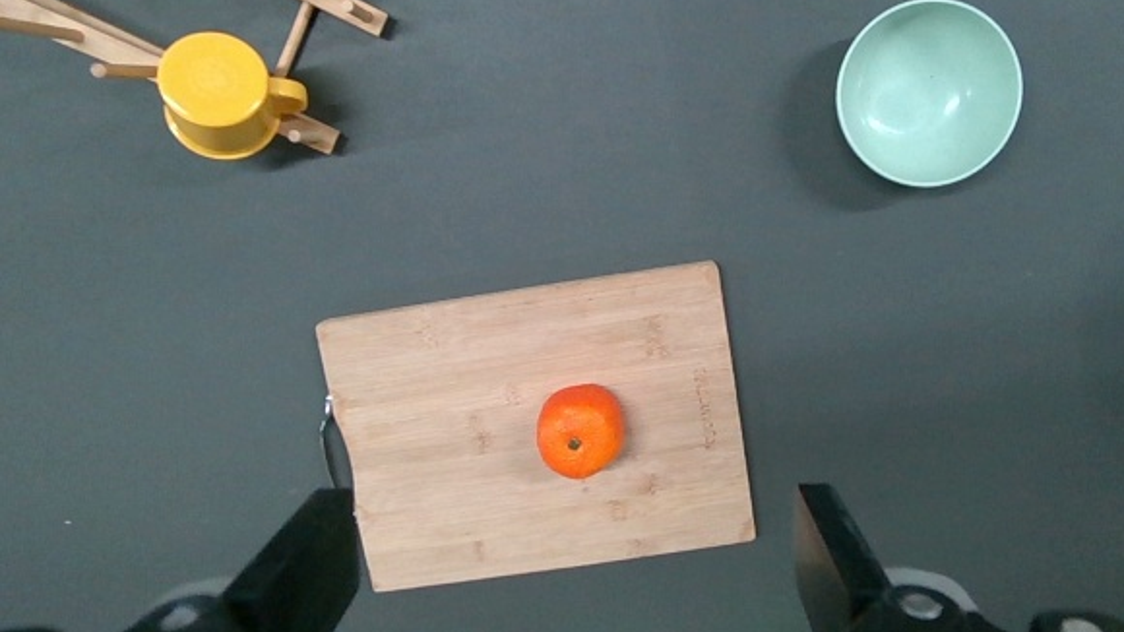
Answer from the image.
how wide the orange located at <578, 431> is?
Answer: It measures about 7 cm.
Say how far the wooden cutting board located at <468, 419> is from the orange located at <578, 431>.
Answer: approx 11 cm
